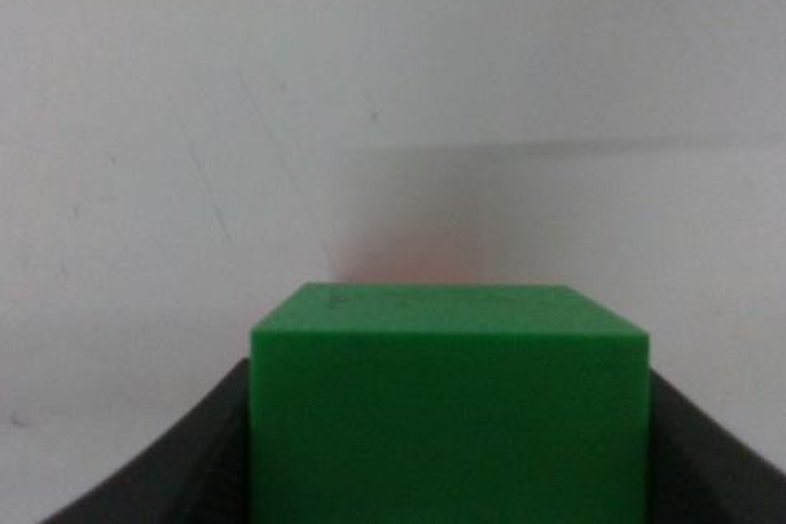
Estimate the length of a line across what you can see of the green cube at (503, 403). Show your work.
Real size ≈ 5.3 cm
Endpoints: (251, 403), (646, 403)
Size in the image = 646 − 251 = 395 px
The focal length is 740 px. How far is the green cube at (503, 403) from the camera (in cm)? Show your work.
Depth = focal length × real size / size in the image = 740 × 5.3 / 395 = 9.9 cm
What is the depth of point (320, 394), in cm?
9.9
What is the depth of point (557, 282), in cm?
22.5
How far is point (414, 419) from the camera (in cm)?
9.9
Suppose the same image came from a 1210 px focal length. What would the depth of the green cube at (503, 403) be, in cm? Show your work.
Depth = focal length × real size / size in the image = 1210 × 5.3 / 395 = 16.2 cm
